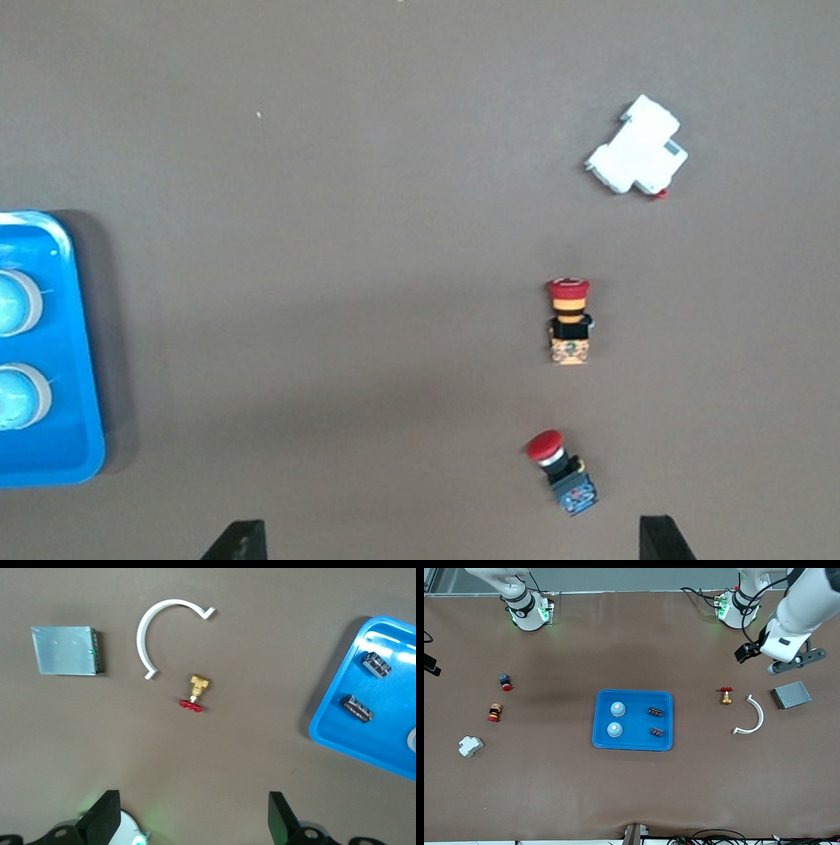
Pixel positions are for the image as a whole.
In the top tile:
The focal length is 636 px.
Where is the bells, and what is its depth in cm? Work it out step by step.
Position in the image: (5, 397)
Endpoints: (10, 364), (10, 429)
Size in the image = 429 − 364 = 65 px
Actual size ≈ 6.2 cm
Distance = focal length × actual size / size in the image = 636 × 6.2 / 65 = 60.7 cm
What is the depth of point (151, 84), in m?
0.581
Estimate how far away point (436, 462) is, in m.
0.634
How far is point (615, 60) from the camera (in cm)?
57.3
